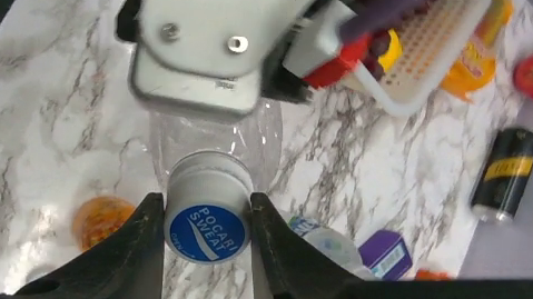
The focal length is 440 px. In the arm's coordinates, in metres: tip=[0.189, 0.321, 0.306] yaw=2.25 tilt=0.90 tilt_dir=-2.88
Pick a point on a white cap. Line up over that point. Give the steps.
White cap: pixel (208, 182)
Spot straight below the gripper: (209, 203)
Error right in the image ≈ -0.002 m
Error up in the image ≈ 0.008 m
Image right, in the arm's axes = (cos(yaw), sin(yaw)) = (cos(2.25), sin(2.25)) = (-0.628, 0.778)
Image up, in the arm's axes = (-sin(yaw), cos(yaw)) = (-0.778, -0.628)
Move = error right * image right + error up * image up = -0.002 * (-0.628, 0.778) + 0.008 * (-0.778, -0.628) = (-0.005, -0.007) m
New position = tip + move = (0.189, 0.321) + (-0.005, -0.007) = (0.184, 0.314) m
Distance to move = sqrt((-0.005)^2 + (-0.007)^2) = 0.009 m
Lined up already (within 0.02 m)? 0.009 < 0.02, so yes
